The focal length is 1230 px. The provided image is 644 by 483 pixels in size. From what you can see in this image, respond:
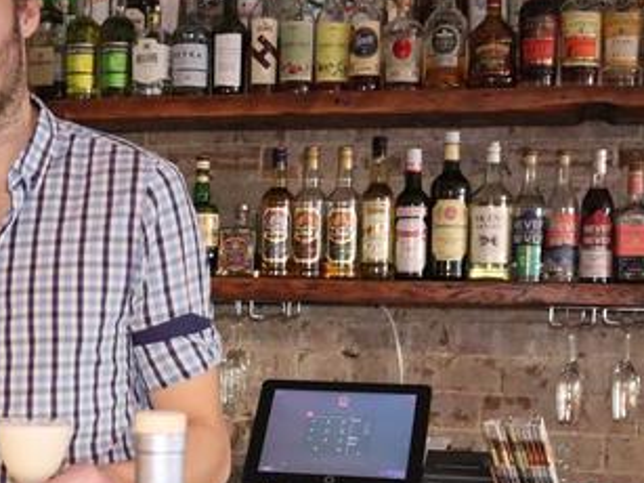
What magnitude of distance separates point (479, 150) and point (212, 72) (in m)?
0.68

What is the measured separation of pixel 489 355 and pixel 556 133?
1.88 ft

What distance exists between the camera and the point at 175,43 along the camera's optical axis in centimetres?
301

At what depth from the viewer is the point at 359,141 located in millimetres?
3151

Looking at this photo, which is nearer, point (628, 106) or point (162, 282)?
point (162, 282)

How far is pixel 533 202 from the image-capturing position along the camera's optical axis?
2.84 metres

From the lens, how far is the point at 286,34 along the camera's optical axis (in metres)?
2.90

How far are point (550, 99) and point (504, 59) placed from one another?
0.17 m

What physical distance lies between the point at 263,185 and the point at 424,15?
0.62 metres

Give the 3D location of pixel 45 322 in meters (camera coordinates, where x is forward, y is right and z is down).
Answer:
(1.65, -0.37, 0.11)

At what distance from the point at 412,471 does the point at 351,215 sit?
64cm

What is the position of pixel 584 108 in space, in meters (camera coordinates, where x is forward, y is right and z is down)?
(2.68, 0.57, -0.29)

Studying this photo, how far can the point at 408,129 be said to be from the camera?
3.10 m

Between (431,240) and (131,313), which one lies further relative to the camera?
(431,240)

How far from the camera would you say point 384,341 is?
3.14 meters

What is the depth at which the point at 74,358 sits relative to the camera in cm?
164

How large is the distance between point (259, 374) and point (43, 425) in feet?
6.91

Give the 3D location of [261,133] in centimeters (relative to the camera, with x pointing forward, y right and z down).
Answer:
(324, -16, -28)

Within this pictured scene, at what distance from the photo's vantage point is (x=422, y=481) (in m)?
2.52

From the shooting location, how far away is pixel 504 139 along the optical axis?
3034 millimetres
